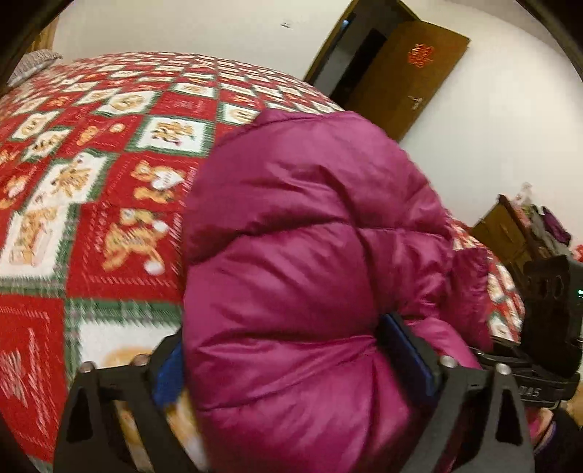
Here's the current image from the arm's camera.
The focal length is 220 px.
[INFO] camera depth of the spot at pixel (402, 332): 3.4 inches
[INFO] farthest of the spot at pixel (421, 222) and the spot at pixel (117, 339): the spot at pixel (421, 222)
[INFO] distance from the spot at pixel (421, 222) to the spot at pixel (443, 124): 87.3 inches
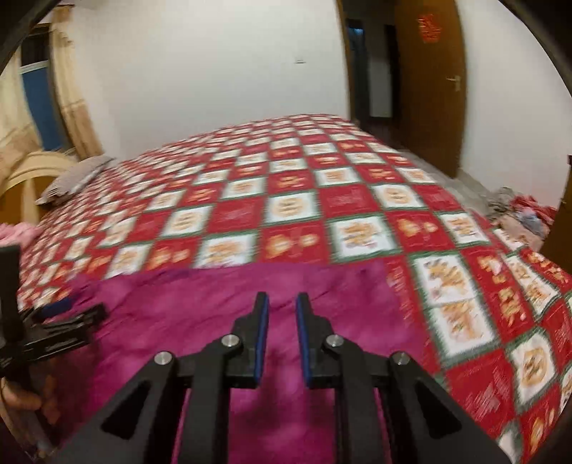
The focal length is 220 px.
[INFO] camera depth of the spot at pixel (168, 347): 7.0 inches
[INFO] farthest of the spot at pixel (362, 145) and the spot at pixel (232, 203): the spot at pixel (362, 145)
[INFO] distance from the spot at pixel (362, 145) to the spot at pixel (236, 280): 21.3 inches
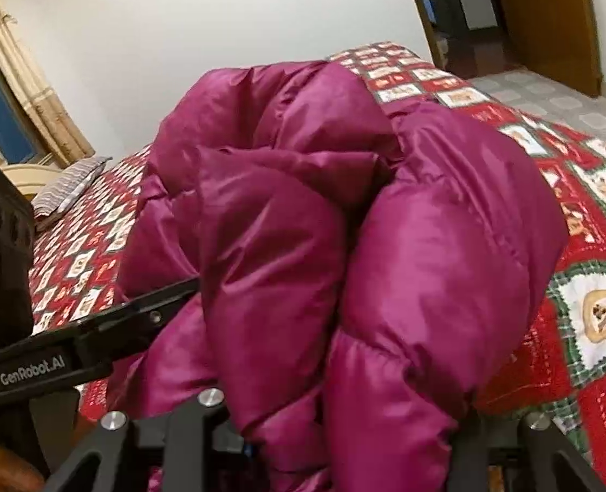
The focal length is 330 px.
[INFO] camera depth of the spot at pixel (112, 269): 20.3 inches
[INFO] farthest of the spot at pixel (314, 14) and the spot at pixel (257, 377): the spot at pixel (314, 14)
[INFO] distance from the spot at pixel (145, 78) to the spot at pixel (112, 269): 77.7 inches
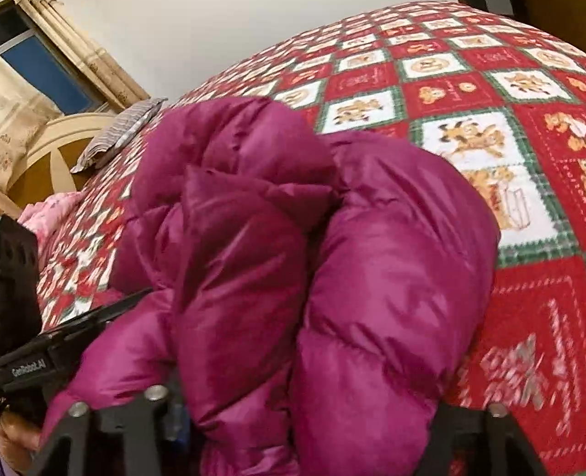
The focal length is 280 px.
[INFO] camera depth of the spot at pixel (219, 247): 3.2 inches
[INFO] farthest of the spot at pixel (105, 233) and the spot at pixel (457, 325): the spot at pixel (105, 233)
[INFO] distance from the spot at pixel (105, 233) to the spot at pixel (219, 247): 18.7 inches
